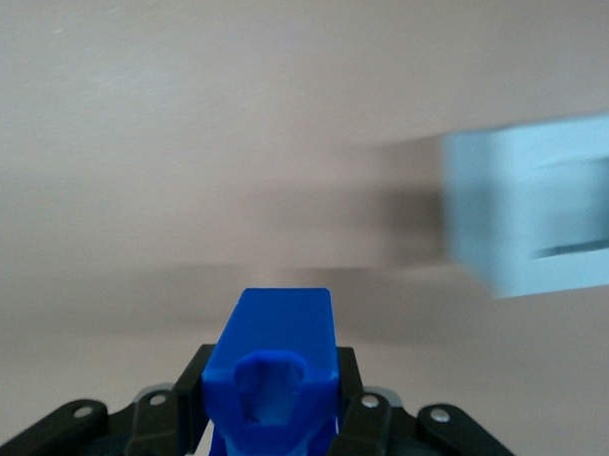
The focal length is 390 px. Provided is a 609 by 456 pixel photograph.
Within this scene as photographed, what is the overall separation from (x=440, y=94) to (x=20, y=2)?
0.29m

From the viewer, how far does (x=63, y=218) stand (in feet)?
0.94

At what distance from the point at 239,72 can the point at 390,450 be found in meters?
0.25

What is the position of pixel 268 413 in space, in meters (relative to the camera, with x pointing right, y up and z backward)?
(-0.012, -0.061, -0.128)

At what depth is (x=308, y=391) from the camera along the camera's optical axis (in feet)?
0.39

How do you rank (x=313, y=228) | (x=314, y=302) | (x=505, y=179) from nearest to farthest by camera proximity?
(x=314, y=302), (x=505, y=179), (x=313, y=228)

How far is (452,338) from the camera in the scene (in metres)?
0.31

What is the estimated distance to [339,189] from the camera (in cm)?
28.2

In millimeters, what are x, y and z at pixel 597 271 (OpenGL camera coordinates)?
(164, -24, -214)

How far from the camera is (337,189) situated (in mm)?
282

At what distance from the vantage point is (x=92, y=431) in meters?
0.10

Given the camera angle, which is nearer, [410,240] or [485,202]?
[485,202]

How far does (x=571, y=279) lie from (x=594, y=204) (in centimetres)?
4.4

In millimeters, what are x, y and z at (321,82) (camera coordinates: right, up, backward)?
(11, 101, -267)

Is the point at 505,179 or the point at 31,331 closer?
the point at 505,179

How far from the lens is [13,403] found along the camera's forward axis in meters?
0.32

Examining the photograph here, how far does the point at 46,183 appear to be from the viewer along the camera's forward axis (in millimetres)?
280

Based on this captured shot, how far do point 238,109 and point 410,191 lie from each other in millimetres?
136

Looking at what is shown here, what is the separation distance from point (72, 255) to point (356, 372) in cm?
25.3

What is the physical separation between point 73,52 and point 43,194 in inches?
4.05

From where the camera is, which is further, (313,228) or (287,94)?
(313,228)

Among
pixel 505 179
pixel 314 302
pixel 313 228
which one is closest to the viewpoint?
pixel 314 302

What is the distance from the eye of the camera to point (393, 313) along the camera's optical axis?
0.996 ft
